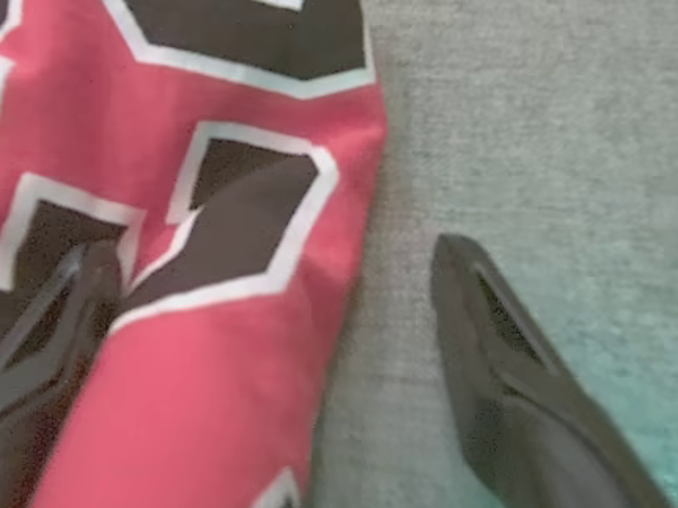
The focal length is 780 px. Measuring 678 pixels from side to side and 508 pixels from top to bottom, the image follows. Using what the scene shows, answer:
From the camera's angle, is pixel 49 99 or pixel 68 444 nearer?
pixel 68 444

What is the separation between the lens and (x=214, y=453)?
0.241 ft

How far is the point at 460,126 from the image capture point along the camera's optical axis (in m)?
0.13

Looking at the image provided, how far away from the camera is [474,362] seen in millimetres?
89

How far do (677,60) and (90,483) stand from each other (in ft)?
0.37

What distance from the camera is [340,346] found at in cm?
10.5

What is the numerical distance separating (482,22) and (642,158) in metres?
0.04

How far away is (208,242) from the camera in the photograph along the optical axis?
0.10m

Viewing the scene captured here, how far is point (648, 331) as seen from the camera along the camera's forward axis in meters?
0.10

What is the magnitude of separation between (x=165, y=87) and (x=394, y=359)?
0.158ft

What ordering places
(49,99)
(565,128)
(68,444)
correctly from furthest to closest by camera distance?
(565,128) → (49,99) → (68,444)

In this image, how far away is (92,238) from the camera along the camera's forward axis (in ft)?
0.33

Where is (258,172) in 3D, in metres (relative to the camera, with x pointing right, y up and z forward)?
(-0.011, 0.012, 0.107)

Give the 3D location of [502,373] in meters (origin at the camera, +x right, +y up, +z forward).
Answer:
(0.017, -0.013, 0.086)

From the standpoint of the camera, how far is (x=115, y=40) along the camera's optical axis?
104mm

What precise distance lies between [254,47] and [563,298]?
0.06m

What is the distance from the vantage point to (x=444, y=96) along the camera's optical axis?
0.13 metres

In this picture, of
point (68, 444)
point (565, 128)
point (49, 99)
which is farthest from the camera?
point (565, 128)

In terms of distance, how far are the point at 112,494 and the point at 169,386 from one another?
0.01 metres

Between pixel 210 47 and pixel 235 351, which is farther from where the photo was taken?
pixel 210 47

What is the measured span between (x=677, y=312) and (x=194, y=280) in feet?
0.21

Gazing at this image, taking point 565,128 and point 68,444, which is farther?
point 565,128

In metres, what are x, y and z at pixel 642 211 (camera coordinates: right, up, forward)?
(0.043, 0.006, 0.116)
